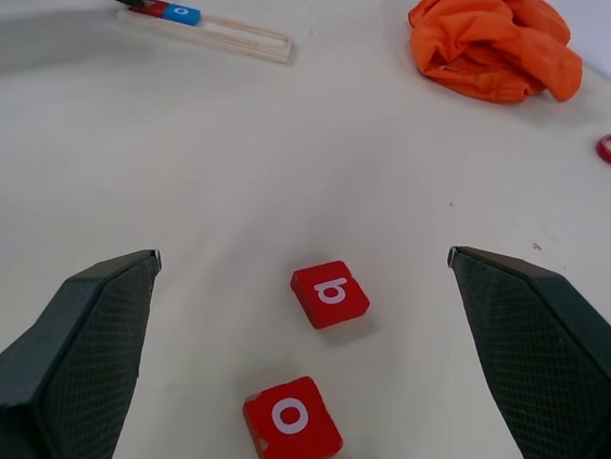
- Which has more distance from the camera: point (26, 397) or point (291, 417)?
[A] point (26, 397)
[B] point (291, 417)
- B
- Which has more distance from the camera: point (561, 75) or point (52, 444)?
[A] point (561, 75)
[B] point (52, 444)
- A
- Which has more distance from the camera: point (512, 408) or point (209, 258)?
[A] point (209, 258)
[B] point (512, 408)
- A
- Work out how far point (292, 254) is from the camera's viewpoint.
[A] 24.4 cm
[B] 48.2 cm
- A
